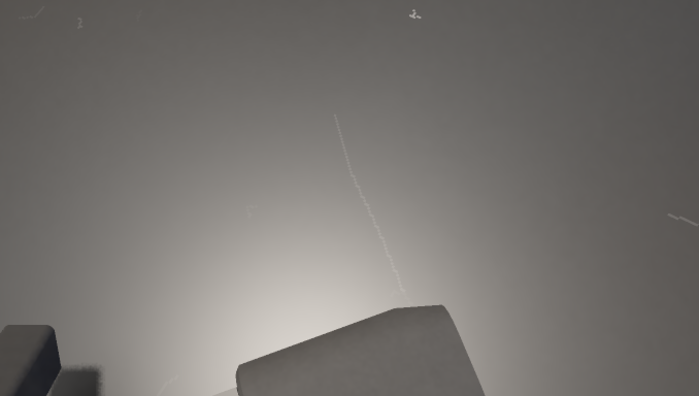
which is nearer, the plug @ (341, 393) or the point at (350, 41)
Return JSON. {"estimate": "plug @ (341, 393)"}
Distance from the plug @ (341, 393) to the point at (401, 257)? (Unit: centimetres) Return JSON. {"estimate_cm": 2.6}
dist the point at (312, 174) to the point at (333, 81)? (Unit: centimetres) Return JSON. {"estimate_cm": 1.7}
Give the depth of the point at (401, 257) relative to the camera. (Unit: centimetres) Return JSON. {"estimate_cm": 11.3}
